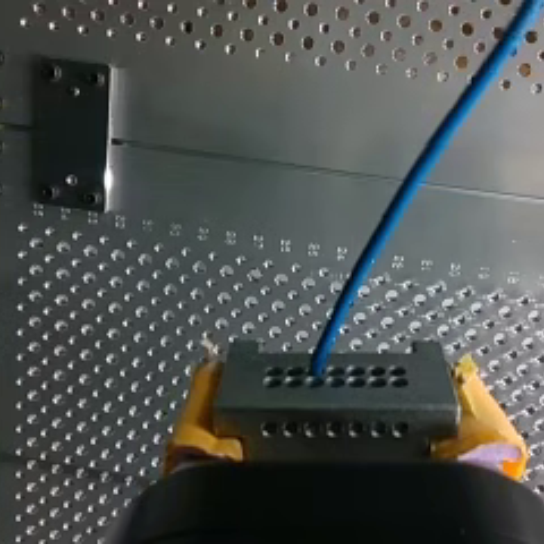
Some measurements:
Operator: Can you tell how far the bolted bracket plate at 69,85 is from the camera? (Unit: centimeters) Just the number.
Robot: 46.2
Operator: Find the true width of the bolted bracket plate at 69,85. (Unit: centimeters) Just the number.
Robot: 5.3
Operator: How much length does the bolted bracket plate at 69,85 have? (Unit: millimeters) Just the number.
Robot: 97
